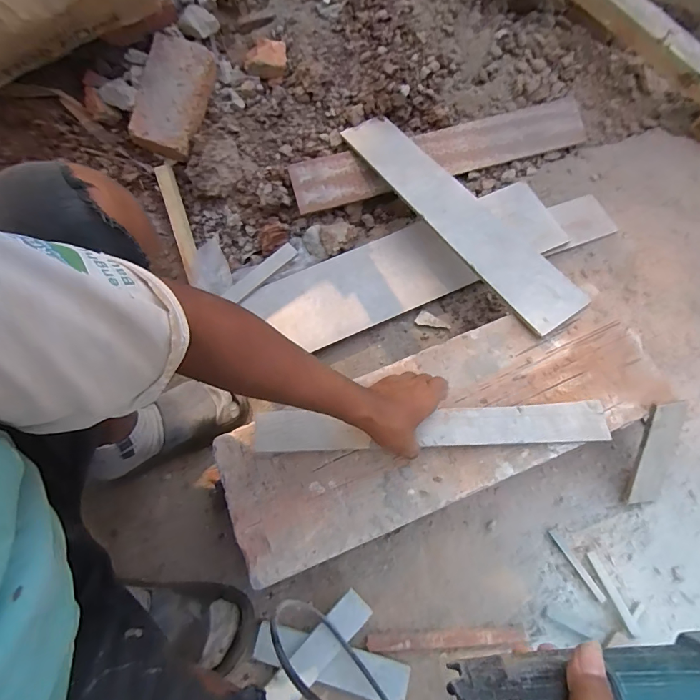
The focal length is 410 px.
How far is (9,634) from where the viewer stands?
0.723 ft

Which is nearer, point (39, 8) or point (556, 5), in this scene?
point (39, 8)

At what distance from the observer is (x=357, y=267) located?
29.12 inches

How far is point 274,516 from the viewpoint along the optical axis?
0.525m

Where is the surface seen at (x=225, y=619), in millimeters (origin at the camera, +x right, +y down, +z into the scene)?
(-164, 356, 548)

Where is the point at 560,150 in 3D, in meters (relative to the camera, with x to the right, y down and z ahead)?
(0.430, -0.407, 0.839)

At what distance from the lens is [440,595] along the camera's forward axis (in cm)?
55.3

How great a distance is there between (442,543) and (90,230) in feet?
1.845

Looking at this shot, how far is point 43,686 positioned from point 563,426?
0.538 meters

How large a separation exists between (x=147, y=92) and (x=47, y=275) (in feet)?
2.284

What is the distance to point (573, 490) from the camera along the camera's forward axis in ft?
1.957

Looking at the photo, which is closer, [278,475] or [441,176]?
[278,475]

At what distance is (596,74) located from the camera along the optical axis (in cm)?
87.0

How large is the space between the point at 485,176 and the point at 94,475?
86.2 centimetres

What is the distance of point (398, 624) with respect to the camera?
1.781 ft

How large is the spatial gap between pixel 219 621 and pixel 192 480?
0.200 metres

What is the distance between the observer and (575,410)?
52.6cm

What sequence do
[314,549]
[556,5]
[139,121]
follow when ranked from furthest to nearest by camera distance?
1. [556,5]
2. [139,121]
3. [314,549]

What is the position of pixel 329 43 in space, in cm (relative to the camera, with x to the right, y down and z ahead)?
(-4.0, -60.3, 81.5)

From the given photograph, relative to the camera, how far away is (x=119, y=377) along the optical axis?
263 millimetres

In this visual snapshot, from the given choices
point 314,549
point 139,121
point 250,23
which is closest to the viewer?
point 314,549

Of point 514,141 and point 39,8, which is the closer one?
point 39,8

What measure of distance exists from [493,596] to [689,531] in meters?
0.290
